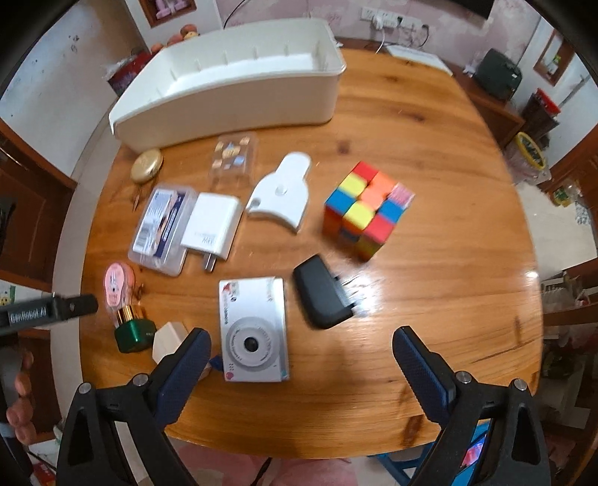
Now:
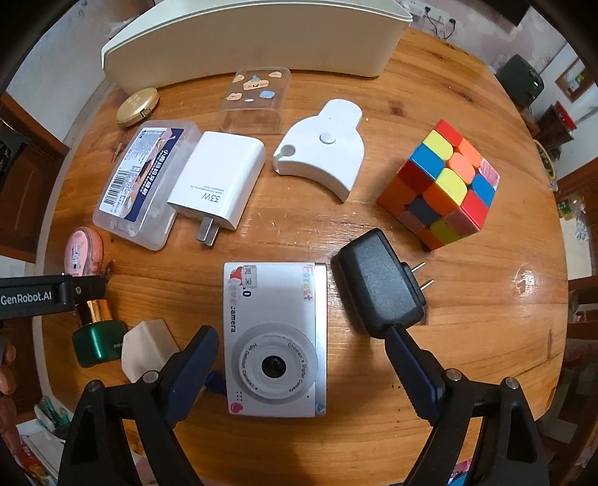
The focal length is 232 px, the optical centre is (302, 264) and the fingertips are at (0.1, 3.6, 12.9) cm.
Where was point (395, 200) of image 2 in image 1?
[331, 228]
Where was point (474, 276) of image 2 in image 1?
[414, 276]
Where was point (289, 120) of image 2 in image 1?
[258, 176]
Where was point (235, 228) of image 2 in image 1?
[226, 258]
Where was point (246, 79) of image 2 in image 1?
[224, 146]
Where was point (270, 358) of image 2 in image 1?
[248, 338]
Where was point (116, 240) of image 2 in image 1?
[144, 270]
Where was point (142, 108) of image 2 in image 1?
[151, 168]
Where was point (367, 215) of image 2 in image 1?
[315, 240]
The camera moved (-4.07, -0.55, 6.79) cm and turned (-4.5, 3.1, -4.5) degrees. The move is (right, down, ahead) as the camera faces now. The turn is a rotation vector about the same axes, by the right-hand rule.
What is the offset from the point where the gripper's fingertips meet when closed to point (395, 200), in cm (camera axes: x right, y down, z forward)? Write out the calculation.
Match in image 1: (331, 228)
Lens distortion: too large to triangulate
Estimated depth ≈ 13.5 cm
Right of the camera ≈ 5.9 cm
Down from the camera ≈ -4.0 cm
Offset = (right, down, depth) - fingertips = (5.9, -4.0, 13.5) - (0.1, 3.6, 12.9) = (5.8, -7.6, 0.6) cm
Between the fingers? no
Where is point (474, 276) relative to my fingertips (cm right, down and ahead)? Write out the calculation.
Match in image 1: (414, 276)
Lens distortion: too large to triangulate
Estimated depth ≈ 14.5 cm
Right of the camera ≈ 13.6 cm
Down from the camera ≈ 1.0 cm
Offset = (right, down, depth) - fingertips = (13.6, 1.0, 14.5) - (0.1, 3.6, 12.9) = (13.5, -2.6, 1.6) cm
Between the fingers? no
